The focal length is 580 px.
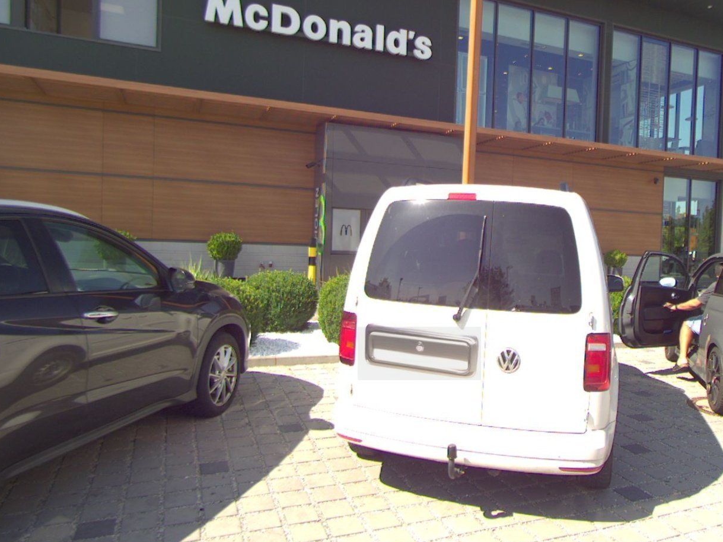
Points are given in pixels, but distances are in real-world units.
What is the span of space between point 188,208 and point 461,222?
38.0 feet

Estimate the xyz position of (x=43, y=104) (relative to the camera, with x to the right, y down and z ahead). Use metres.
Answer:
(-6.45, -3.31, 12.88)

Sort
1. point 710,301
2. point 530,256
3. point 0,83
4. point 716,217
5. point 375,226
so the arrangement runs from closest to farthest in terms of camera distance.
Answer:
point 530,256
point 375,226
point 710,301
point 0,83
point 716,217

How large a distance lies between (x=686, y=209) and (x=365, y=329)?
1876 cm

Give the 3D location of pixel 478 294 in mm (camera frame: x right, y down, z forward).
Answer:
(636, 122, 3100)

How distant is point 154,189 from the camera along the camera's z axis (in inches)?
535

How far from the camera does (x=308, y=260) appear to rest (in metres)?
13.6

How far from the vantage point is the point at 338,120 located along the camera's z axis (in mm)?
13578

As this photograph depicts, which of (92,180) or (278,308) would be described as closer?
(278,308)

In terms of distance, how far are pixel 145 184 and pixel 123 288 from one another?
33.6 feet

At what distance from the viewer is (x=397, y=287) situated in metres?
3.38

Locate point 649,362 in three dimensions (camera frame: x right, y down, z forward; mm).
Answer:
(3578, 1097, 6904)

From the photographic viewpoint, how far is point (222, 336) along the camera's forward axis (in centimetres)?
486

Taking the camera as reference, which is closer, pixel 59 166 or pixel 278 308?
pixel 278 308

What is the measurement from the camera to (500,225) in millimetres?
3123

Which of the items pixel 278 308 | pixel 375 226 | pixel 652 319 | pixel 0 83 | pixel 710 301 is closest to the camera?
pixel 375 226

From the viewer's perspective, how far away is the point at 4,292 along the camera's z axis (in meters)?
3.09

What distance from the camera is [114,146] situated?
1329 cm

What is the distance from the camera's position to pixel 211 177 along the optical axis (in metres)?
13.9

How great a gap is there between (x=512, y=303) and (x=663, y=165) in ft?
58.1

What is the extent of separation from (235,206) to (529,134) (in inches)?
294

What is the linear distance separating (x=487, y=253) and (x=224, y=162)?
11717 millimetres

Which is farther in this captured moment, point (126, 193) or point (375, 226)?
point (126, 193)
